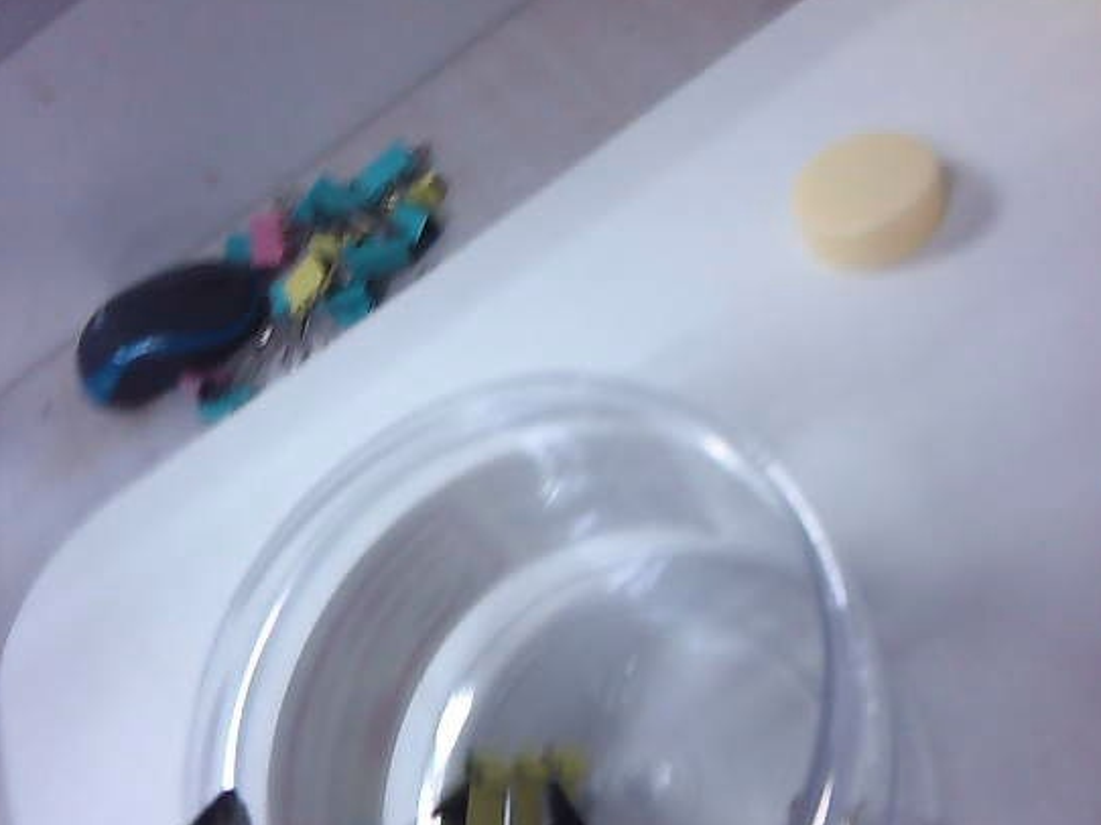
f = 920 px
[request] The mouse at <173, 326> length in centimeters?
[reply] 9.8 centimetres
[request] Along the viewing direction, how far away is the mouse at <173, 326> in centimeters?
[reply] 41.5 centimetres
